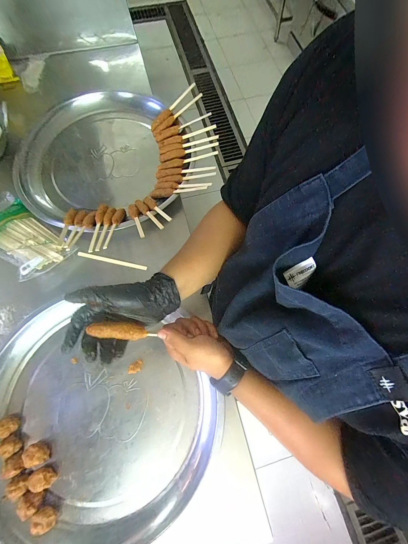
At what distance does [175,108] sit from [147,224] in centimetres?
36.5

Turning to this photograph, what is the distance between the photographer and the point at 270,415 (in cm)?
32.9

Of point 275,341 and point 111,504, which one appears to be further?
point 111,504

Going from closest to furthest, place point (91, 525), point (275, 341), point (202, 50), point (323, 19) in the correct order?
point (275, 341) → point (91, 525) → point (323, 19) → point (202, 50)

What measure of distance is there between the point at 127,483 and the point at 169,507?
0.091 metres

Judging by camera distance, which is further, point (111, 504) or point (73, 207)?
point (73, 207)

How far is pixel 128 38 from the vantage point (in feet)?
3.324

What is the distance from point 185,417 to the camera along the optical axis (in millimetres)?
498

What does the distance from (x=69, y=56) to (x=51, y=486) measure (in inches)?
51.30

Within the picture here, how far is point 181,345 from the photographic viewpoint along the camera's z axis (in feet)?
1.116

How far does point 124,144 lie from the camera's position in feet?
2.431

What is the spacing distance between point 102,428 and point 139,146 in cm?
73.5

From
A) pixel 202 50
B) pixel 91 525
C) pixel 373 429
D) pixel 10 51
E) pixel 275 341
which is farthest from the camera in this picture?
pixel 202 50

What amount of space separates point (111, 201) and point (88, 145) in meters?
0.212

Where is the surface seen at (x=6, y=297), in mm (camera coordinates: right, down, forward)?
(-469, 60, 605)

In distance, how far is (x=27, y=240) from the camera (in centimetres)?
62.8

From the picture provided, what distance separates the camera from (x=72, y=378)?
53.4cm

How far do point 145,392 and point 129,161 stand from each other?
615mm

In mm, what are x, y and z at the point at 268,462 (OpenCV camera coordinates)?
(337, 971, 1215)

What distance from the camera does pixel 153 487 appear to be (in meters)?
0.463

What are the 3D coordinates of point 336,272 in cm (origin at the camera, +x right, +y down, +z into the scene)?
(12.1, 0.1, 21.2)

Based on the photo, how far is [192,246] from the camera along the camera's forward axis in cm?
39.4

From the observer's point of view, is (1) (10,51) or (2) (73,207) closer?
(2) (73,207)
